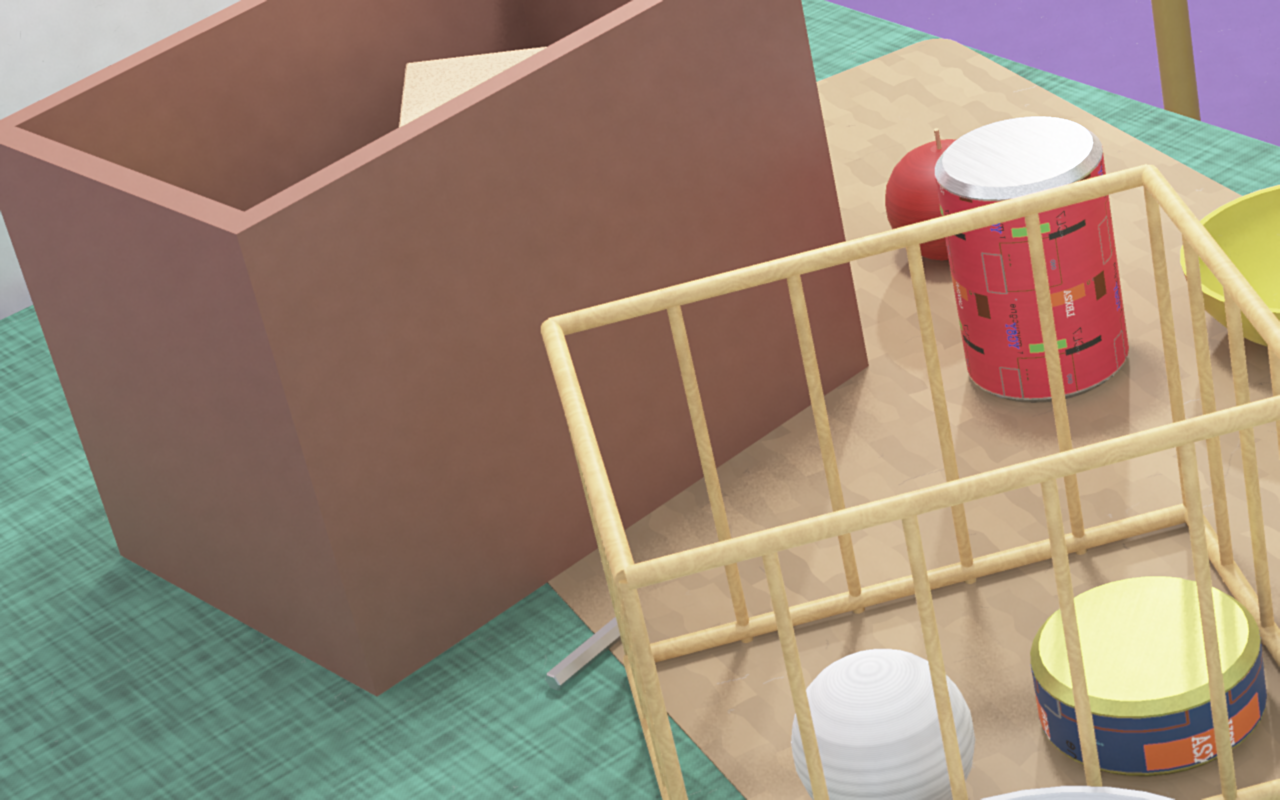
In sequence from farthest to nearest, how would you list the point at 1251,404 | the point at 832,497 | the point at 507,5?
the point at 507,5 → the point at 832,497 → the point at 1251,404

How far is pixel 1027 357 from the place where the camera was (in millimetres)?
1275

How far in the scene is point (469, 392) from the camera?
1.19m

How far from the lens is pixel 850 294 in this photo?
132.7 cm

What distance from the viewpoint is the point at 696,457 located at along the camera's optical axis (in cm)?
128.7

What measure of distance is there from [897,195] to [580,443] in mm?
431

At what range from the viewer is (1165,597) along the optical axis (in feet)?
3.56

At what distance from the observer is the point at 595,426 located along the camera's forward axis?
1.24 metres

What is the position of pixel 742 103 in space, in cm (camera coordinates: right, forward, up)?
(4.5, 124.9, 12.9)

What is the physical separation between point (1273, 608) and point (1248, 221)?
0.27 m

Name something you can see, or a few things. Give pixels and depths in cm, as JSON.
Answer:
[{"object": "ball", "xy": [882, 729], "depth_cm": 101.5}]

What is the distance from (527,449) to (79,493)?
29.0cm

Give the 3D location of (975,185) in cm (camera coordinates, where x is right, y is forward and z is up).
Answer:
(14.5, 124.3, 9.3)

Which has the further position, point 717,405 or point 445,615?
point 717,405

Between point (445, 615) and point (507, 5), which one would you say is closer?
point (445, 615)

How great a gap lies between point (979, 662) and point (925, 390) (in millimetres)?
215

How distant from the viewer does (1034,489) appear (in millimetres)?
1231

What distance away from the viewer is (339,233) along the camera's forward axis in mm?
1120
